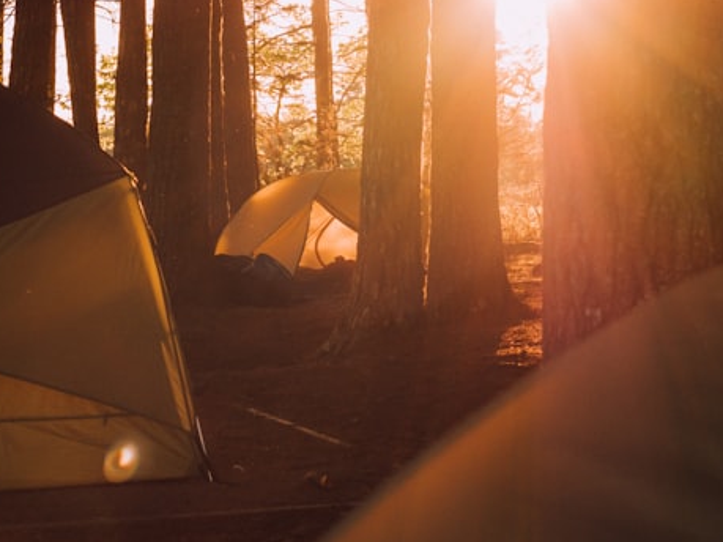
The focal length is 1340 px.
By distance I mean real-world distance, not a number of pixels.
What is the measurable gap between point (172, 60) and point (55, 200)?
6320mm

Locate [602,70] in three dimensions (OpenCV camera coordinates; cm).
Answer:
(84, -71, 479)

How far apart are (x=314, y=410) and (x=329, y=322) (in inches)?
182

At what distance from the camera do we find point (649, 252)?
473cm

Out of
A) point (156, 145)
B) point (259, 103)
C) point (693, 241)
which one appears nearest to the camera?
point (693, 241)

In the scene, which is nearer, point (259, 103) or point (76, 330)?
point (76, 330)

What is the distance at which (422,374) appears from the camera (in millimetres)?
9572

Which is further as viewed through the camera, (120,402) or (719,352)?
(120,402)

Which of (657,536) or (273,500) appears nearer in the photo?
(657,536)

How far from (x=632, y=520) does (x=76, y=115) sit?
17.2 m

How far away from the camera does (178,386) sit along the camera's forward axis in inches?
269

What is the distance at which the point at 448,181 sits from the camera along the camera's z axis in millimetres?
11247

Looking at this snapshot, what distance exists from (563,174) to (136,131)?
10.4 meters

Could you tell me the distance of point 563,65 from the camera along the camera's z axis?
196 inches

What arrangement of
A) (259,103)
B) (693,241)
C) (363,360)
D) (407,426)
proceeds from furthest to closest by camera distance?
(259,103)
(363,360)
(407,426)
(693,241)

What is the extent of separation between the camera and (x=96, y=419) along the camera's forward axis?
265 inches

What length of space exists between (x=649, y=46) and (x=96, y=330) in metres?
3.16

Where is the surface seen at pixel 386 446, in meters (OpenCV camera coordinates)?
(0.14, 1.01, 7.72)

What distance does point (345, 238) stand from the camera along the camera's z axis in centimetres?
1888

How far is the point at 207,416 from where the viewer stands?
349 inches

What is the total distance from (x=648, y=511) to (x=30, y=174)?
16.9 feet

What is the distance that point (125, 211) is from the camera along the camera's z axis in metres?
6.96

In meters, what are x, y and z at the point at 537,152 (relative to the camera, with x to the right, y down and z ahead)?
(3.91, -2.65, 30.28)
